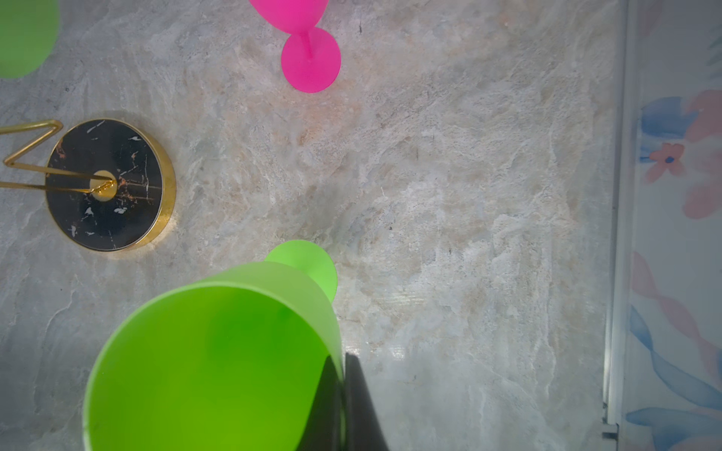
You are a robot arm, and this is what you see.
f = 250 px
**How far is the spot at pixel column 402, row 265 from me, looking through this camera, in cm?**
About 32.0cm.

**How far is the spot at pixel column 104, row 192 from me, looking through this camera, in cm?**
About 31.1cm.

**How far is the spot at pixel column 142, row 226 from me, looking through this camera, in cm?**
About 31.1cm.

